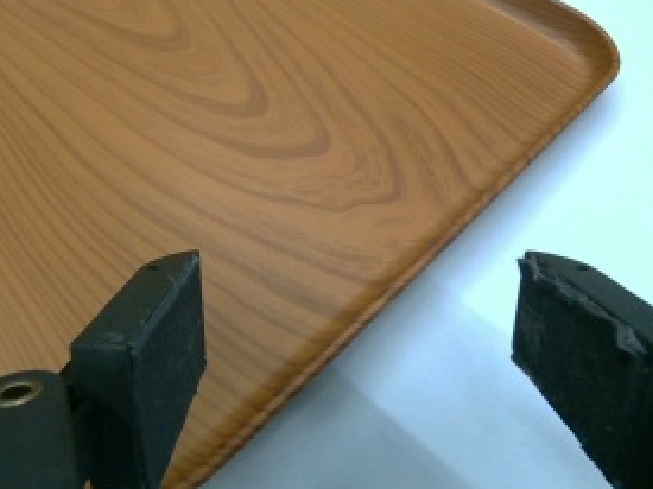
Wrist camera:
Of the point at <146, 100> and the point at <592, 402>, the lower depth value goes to the point at <592, 402>.
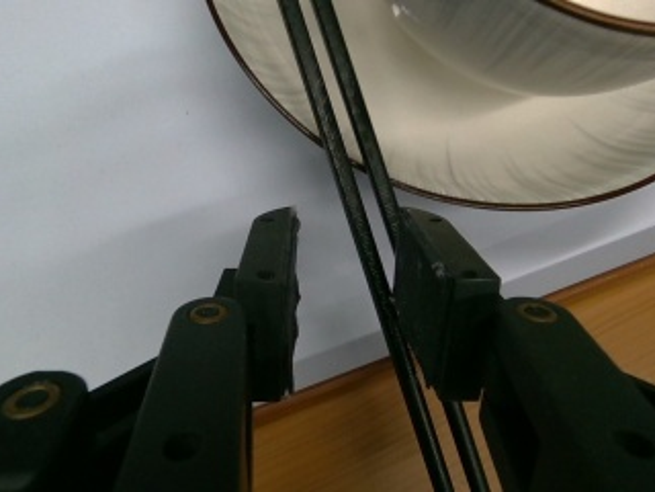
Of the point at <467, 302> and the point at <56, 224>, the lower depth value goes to the point at <467, 302>.
